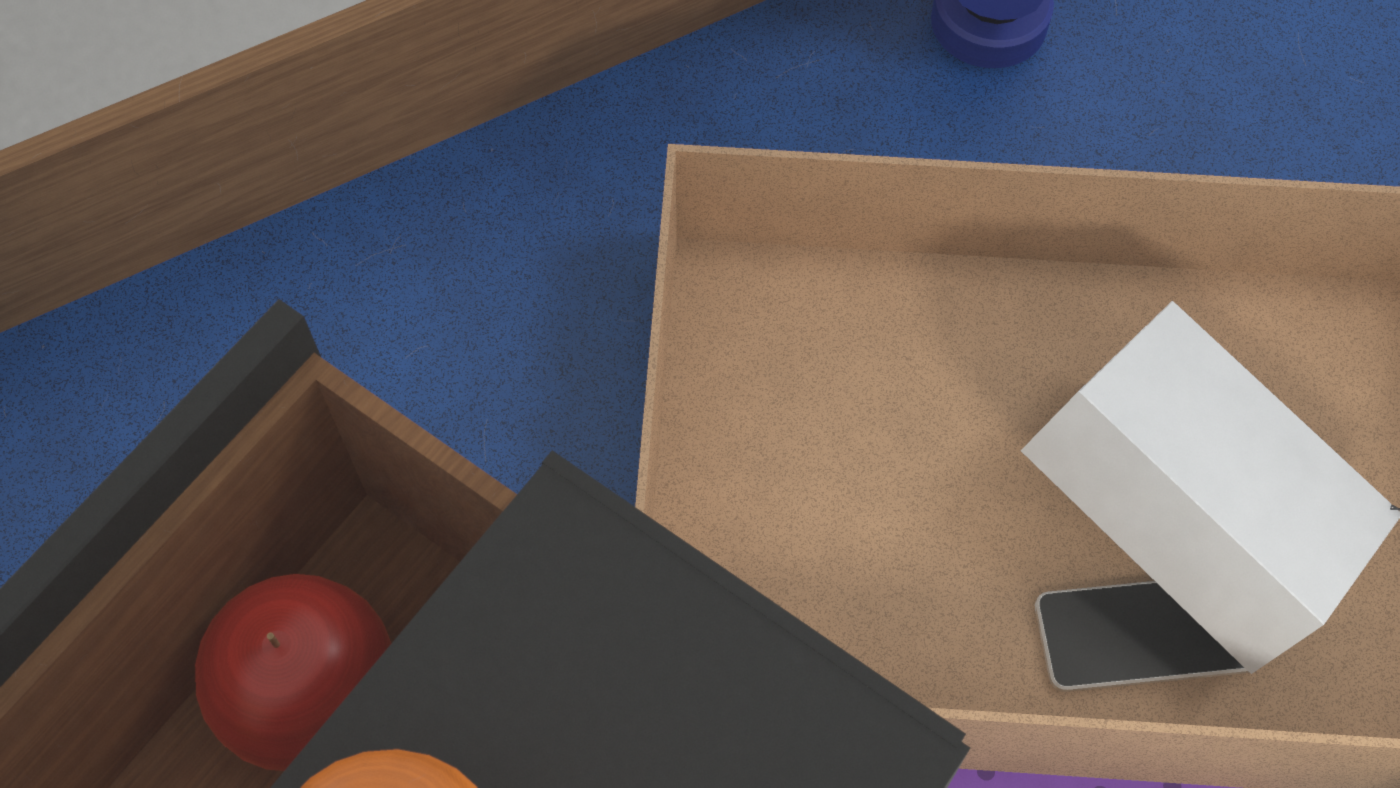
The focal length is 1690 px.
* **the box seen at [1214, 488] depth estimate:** 107 centimetres
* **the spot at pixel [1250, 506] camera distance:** 107 centimetres
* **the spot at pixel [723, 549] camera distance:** 118 centimetres
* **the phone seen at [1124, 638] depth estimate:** 115 centimetres
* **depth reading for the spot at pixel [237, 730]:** 62 centimetres
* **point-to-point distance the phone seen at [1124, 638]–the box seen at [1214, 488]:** 14 centimetres
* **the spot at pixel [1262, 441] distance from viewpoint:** 111 centimetres
